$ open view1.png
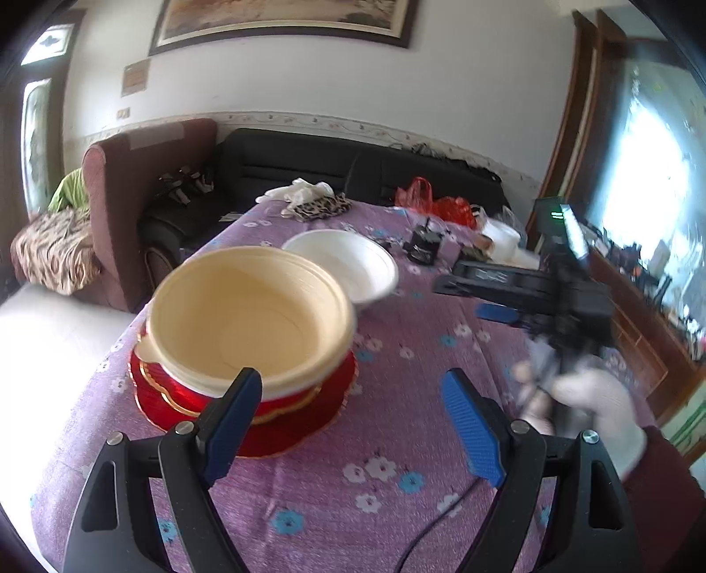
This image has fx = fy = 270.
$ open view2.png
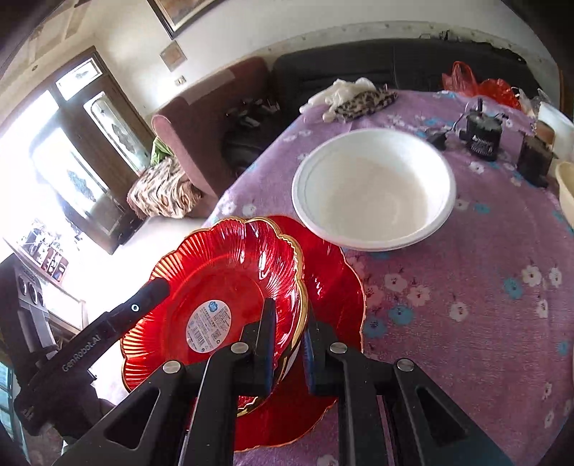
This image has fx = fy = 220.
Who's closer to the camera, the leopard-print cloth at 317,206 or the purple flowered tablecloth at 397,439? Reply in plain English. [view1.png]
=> The purple flowered tablecloth.
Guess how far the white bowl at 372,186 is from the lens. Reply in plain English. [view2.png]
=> It's 9.0 inches away.
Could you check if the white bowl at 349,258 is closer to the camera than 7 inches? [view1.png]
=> No
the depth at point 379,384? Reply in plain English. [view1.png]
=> It's roughly 10.7 inches from the lens.
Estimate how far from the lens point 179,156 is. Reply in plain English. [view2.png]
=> Depth: 43.7 inches.
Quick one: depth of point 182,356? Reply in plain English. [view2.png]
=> Around 5.6 inches.
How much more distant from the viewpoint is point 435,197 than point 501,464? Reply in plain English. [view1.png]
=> Just about 53.8 inches.
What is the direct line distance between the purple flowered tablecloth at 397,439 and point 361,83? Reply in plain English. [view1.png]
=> Just about 71.1 inches.
